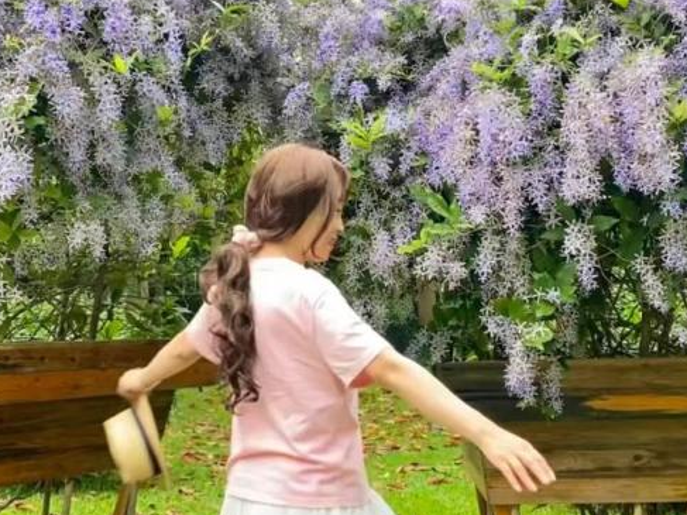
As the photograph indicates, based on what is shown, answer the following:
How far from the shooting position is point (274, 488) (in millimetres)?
2624

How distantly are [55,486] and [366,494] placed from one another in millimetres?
4452

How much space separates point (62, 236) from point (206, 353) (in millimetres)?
1082

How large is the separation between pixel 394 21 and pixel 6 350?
1.52 metres

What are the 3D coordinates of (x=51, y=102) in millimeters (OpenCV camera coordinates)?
(-794, -422, 3276)

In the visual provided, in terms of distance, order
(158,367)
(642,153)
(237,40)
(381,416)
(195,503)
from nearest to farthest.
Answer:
(158,367), (642,153), (237,40), (195,503), (381,416)

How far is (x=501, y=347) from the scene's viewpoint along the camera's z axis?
11.6ft

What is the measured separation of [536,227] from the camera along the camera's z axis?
334cm

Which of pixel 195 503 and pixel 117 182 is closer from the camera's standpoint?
pixel 117 182

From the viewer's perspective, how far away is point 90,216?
3464mm

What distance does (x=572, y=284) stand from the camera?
10.7ft

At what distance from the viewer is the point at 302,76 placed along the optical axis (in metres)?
3.84

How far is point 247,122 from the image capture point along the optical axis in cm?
388

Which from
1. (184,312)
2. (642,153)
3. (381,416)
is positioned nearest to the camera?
(642,153)

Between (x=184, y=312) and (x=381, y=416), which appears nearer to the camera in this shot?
(x=184, y=312)

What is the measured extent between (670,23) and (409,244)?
92 cm

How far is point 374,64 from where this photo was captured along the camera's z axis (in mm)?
3665

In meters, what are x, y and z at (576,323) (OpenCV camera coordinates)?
(0.66, 0.19, 3.48)

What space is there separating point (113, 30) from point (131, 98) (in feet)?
0.72

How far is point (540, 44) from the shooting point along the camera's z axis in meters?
3.36

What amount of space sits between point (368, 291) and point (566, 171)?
771mm

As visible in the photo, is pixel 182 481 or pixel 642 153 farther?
pixel 182 481

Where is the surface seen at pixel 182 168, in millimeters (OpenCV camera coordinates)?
(-510, -282, 3839)
